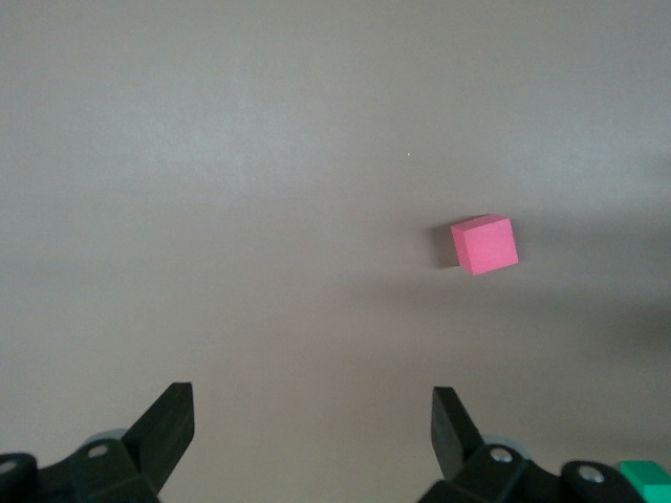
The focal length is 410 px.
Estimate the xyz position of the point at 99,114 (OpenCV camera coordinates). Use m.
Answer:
(-0.322, -0.190, 0.541)

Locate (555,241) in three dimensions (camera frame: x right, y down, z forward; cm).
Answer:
(30.1, -2.0, 56.2)

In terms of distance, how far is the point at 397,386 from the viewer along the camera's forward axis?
23.79 inches

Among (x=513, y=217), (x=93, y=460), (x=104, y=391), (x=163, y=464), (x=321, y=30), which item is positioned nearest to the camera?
(x=93, y=460)

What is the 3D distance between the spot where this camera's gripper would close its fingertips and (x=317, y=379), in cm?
45.7

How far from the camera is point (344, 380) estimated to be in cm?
60.4

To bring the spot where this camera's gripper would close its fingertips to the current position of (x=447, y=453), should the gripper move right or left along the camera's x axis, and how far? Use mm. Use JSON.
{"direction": "right", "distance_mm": 45}

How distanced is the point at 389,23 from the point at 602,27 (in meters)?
0.27

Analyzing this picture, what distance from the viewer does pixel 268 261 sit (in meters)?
0.57

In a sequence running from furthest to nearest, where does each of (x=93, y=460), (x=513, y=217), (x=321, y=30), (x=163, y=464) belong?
(x=513, y=217)
(x=321, y=30)
(x=163, y=464)
(x=93, y=460)

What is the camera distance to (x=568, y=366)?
595 mm

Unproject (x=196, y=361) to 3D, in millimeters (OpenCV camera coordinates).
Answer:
(-211, 156, 602)

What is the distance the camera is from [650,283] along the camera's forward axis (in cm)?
57.1

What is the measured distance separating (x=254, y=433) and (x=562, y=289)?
504 mm

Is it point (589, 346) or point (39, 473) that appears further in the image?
point (589, 346)

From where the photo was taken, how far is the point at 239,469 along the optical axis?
2.082ft

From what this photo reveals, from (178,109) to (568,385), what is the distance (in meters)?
0.68

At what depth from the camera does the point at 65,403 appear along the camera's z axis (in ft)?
2.03

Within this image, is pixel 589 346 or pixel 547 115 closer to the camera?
pixel 547 115

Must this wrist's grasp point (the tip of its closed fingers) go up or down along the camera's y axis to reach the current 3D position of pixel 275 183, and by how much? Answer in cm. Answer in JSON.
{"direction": "up", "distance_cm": 16.0}

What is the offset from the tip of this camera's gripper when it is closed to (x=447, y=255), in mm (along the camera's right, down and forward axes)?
(162, -63, 403)

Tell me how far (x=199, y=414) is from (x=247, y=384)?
92 millimetres

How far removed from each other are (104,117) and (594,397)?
2.647ft

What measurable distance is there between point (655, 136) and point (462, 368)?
1.336ft

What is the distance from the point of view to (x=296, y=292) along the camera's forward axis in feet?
1.91

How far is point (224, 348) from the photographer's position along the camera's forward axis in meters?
0.60
